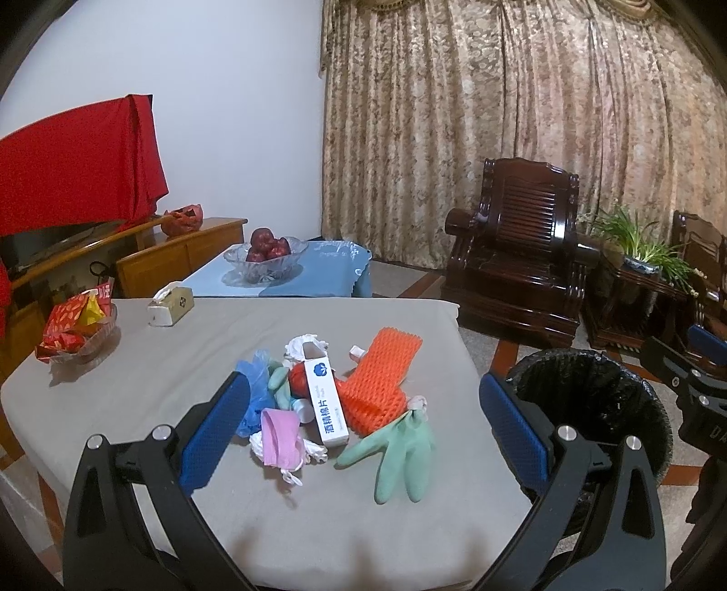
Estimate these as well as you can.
<question>depth of the white box located at (326,400)</question>
<answer>11.9 in</answer>
<question>Between the green rubber glove located at (400,449) and the dark wooden armchair located at (513,268), what's the distance?</question>
<answer>53.4 in</answer>
<question>From this vantage point, how far off is the tissue box located at (170,304)?</question>
<answer>21.9 in</answer>
